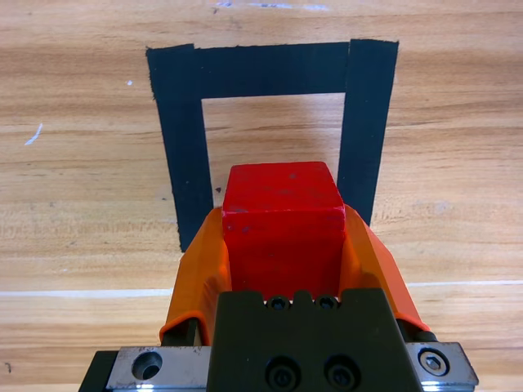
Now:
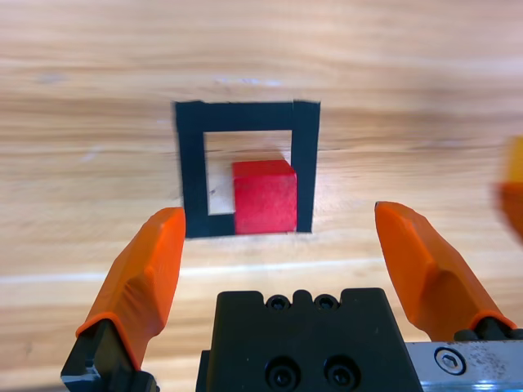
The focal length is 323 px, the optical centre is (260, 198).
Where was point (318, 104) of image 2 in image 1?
[394, 45]
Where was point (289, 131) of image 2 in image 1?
[341, 95]
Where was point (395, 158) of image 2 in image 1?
[518, 138]
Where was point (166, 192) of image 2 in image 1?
[151, 191]
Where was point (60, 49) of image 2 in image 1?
out of view
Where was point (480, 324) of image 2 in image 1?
on the gripper
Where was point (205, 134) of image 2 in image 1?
[204, 102]
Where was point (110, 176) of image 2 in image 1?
[68, 168]
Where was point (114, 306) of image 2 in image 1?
on the gripper
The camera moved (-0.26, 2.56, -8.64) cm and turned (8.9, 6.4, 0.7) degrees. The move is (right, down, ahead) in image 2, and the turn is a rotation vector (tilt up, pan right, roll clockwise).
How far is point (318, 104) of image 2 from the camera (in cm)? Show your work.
Match in image 1: (394, 45)
Lens distortion: small
With the camera's turn undone = (394, 45) rotated by (-8.9, -6.4, -0.7) degrees = (346, 106)
Parallax in x = 346 - 318 = 28 px
Pixels from centre = 346 - 260 = 86 px
Depth = (focal length × move right - pixels from centre × move ahead) / parallax = (323 × (-0.26) - 86 × (-8.64)) / 28 = (-83.98 - (-743.04)) / 28 = 659.06 / 28 = 23.5 cm
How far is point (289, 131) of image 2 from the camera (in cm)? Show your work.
Match in image 1: (341, 95)
Lens distortion: small
With the camera's turn undone = (341, 95) rotated by (-8.9, -6.4, -0.7) degrees = (300, 149)
Parallax in y = 149 - 131 = 18 px
Pixels from centre = 149 - 198 = -49 px
Depth = (focal length × move down - pixels from centre × move ahead) / parallax = (323 × 2.56 - (-49) × (-8.64)) / 18 = (826.88 - 423.36) / 18 = 403.52 / 18 = 22.4 cm
